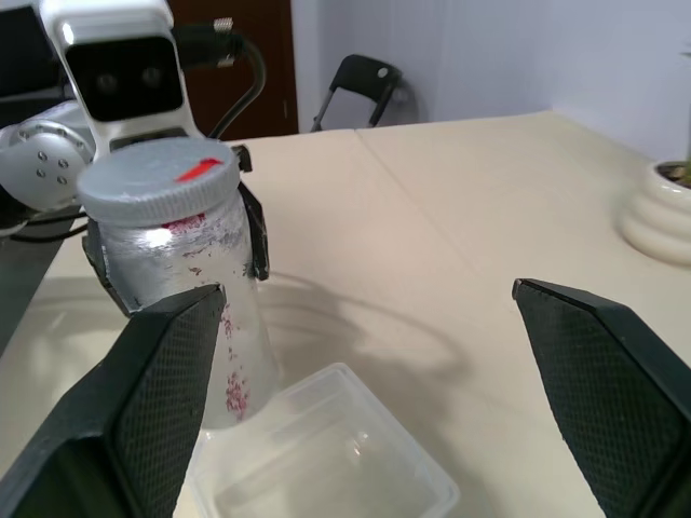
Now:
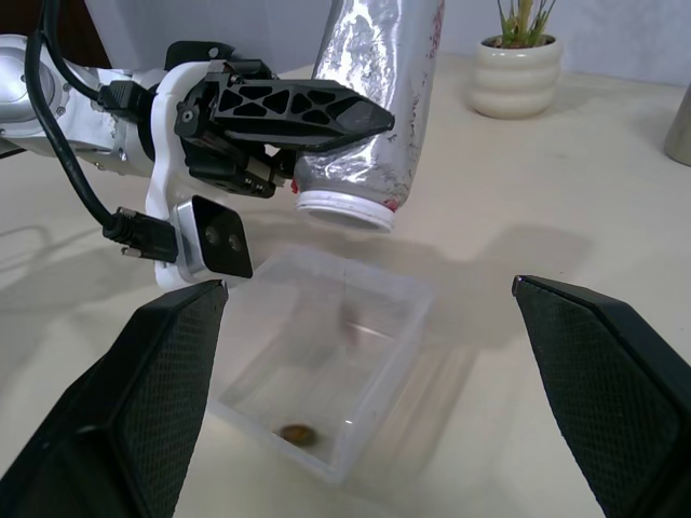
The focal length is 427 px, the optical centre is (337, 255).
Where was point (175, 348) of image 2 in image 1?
on the gripper
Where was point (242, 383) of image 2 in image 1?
[247, 484]
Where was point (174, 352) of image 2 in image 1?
on the gripper
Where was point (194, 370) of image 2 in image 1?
on the gripper
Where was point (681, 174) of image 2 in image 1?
out of view
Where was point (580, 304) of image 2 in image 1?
on the gripper
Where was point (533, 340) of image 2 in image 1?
on the gripper
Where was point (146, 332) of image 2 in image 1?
on the gripper
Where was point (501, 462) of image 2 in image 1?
out of view
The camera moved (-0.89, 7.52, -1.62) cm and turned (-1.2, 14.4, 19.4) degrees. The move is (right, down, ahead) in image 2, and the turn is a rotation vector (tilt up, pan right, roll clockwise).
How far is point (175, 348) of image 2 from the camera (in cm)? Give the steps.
Match in image 1: it moves with the camera, so can't triangulate
Depth by eye ≈ 7.2 cm
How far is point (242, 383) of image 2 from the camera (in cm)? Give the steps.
Match in image 1: (247, 484)
Lens distortion: small
Corrected for the turn = (247, 484) rotated by (1.2, -14.4, -19.4) degrees = (218, 523)
Parallax in y = 523 − 383 = 140 px
Pixels from centre = 523 − 255 = 268 px
Depth = (focal length × move down − pixels from centre × move ahead) / parallax = (427 × 7.52 − 268 × (-1.62)) / 140 = (3211.04 − (-434.16)) / 140 = 3645.2 / 140 = 26.0 cm
